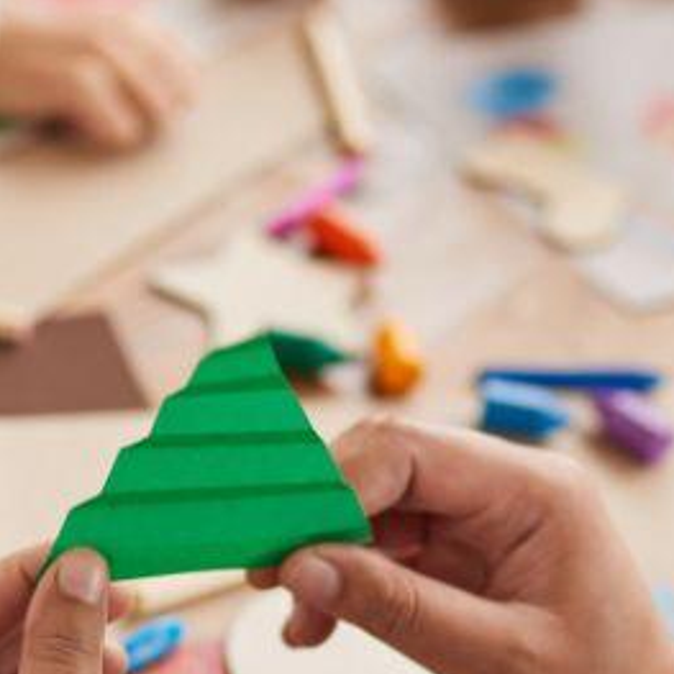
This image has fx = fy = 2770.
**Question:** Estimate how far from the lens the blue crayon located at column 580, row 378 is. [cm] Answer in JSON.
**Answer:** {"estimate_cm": 96.0}

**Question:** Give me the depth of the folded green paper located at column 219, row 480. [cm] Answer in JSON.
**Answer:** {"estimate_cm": 71.9}

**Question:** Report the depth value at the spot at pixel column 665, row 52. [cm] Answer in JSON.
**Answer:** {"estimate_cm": 116.2}

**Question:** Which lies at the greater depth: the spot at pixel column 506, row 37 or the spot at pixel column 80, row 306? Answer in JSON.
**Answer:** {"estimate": "spot at pixel column 506, row 37"}

